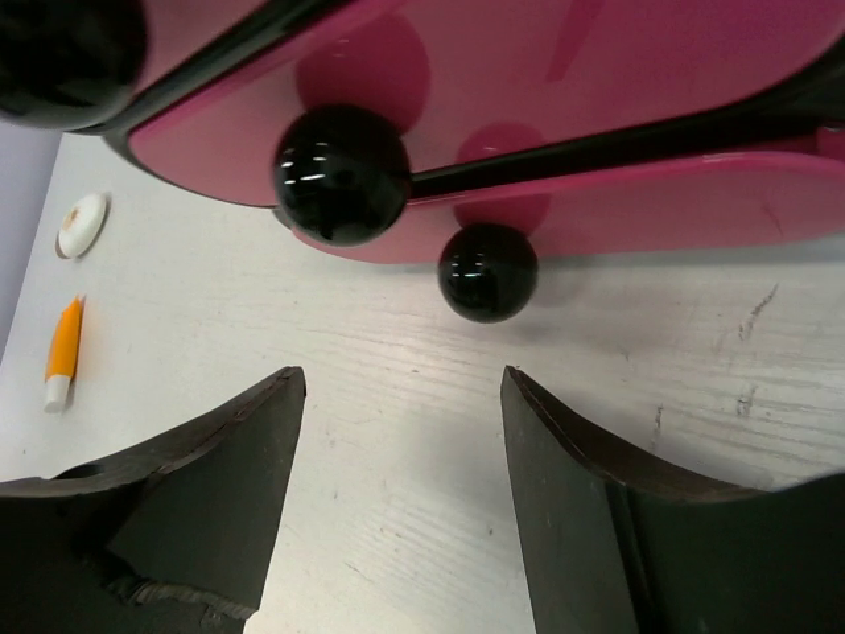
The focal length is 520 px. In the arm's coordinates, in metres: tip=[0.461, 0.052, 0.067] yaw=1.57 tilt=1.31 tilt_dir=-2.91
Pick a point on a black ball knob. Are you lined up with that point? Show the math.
Black ball knob: pixel (341, 175)
Where the gripper would land, going straight down: (494, 406)
Gap right in the picture ≈ 0.029 m (measured in the arm's xy plane; from this camera angle, the point appears left of the landing spot)
Gap up in the picture ≈ 0.029 m
Picture right, in the arm's axes = (cos(yaw), sin(yaw)) = (cos(1.57), sin(1.57)) = (0.001, 1.000)
Picture up, in the arm's axes = (-sin(yaw), cos(yaw)) = (-1.000, 0.001)
Move = gap right × picture right + gap up × picture up = 0.029 × (0.001, 1.000) + 0.029 × (-1.000, 0.001) = (-0.029, 0.029) m
New position = tip + move = (0.461, 0.052) + (-0.029, 0.029) = (0.432, 0.081) m
Length of the move = √((-0.029)² + 0.029²) = 0.041 m
Lined up (within 0.02 m)? 0.041 ≥ 0.02, so no
